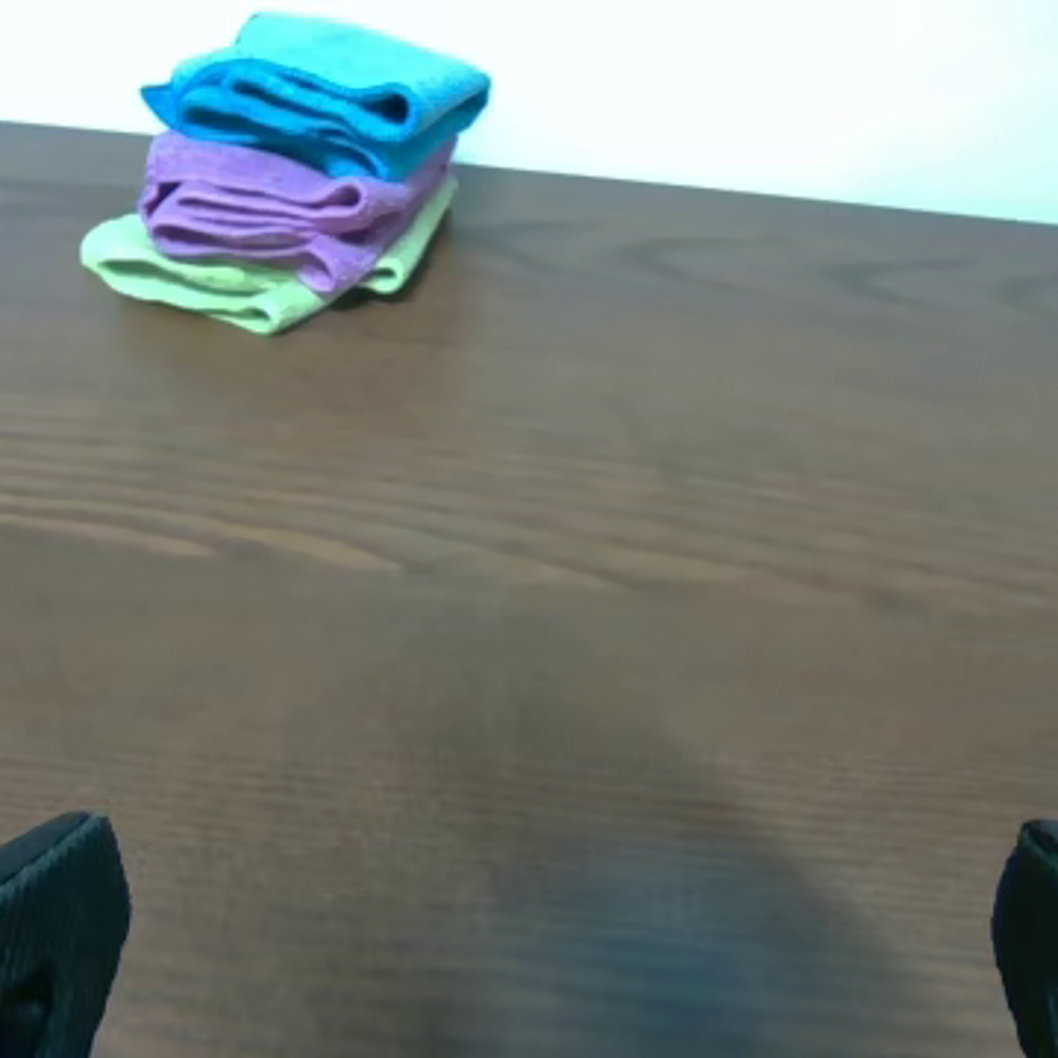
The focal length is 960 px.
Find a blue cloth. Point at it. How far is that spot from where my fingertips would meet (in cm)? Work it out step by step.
Where the fingertips would meet: pixel (543, 868), depth ~ 9.5 cm
Blue cloth: pixel (321, 92), depth ~ 40.1 cm
Forward = object depth - fingertip depth = 40.1 - 9.5 = 30.6 cm
Right of the fingertips ~ -9.7 cm
Down from the fingertips ~ -21.9 cm
Total distance = sqrt(forward**2 + right**2 + down**2) = sqrt(30.6**2 + (-9.7)**2 + (-21.9)**2) = 38.9 cm
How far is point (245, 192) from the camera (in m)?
0.409
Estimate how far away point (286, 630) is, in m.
0.299
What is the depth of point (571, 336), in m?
0.446
